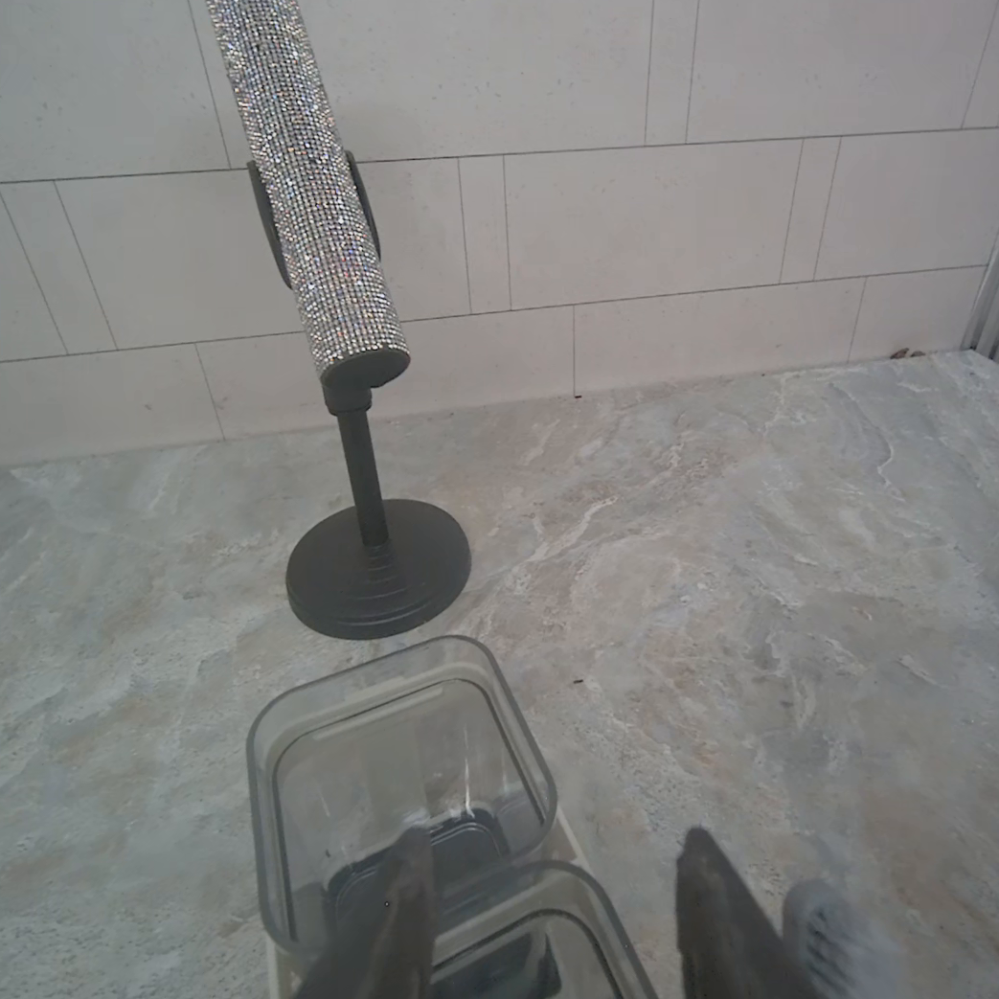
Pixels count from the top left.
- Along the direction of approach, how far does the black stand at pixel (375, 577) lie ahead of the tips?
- 24.7 cm
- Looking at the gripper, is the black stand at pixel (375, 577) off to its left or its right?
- left
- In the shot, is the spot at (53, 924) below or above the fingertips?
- below
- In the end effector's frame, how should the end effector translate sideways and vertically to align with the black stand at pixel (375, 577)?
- left: 10.5 cm, down: 12.5 cm
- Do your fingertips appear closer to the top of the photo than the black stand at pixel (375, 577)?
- no
